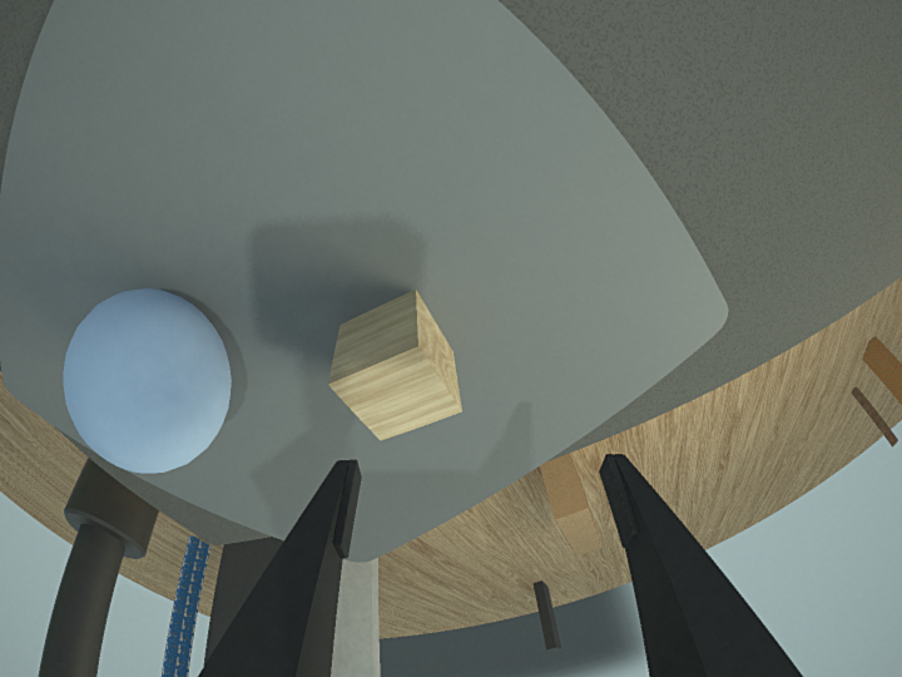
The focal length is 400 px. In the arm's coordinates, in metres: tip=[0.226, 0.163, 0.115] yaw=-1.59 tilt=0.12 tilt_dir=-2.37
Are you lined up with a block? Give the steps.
Block: at (395, 367)
Where the gripper would land: (459, 333)
Error right in the picture ≈ -0.024 m
Error up in the picture ≈ 0.013 m (as if seen from straight overhead; perspective puts the point's pixel below the landing spot)
Picture right, in the arm's axes = (cos(yaw), sin(yaw)) = (cos(-1.59), sin(-1.59)) = (-0.019, -1.000)
Picture up, in the arm's axes = (-sin(yaw), cos(yaw)) = (1.000, -0.019)
Move = error right × picture right + error up × picture up = -0.024 × (-0.019, -1.000) + 0.013 × (1.000, -0.019) = (0.013, 0.024) m
New position = tip + move = (0.226, 0.163) + (0.013, 0.024) = (0.239, 0.187) m
Distance to move = √(0.013² + 0.024²) = 0.027 m
Lined up (within 0.02 m)? 0.027 ≥ 0.02, so no
